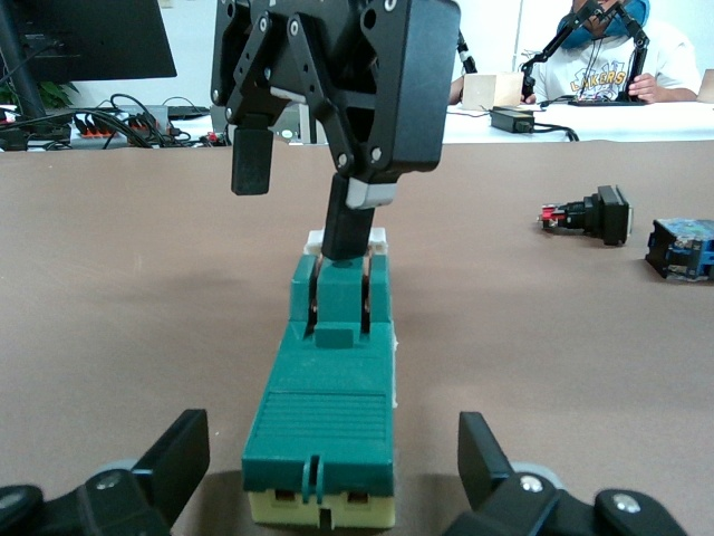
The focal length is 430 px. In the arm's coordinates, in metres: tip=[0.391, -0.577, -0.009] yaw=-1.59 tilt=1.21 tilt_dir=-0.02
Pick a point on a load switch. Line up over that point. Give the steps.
Load switch: at (322, 414)
Where the gripper would land: (333, 436)
Error right in the picture ≈ -0.001 m
Error up in the picture ≈ -0.020 m (as if seen from straight overhead; perspective puts the point's pixel above the landing spot)
Picture right, in the arm's axes = (cos(yaw), sin(yaw)) = (cos(-1.59), sin(-1.59)) = (-0.019, -1.000)
Picture up, in the arm's axes = (-sin(yaw), cos(yaw)) = (1.000, -0.019)
Move = error right × picture right + error up × picture up = -0.001 × (-0.019, -1.000) + (-0.020) × (1.000, -0.019) = (-0.020, 0.001) m
Goal = tip + move = (0.391, -0.577) + (-0.020, 0.001) = (0.371, -0.576) m
Distance to move = √((-0.020)² + 0.001²) = 0.02002 m
Lined up before the move (within 0.02 m)? 0.02002 ≥ 0.02, so no
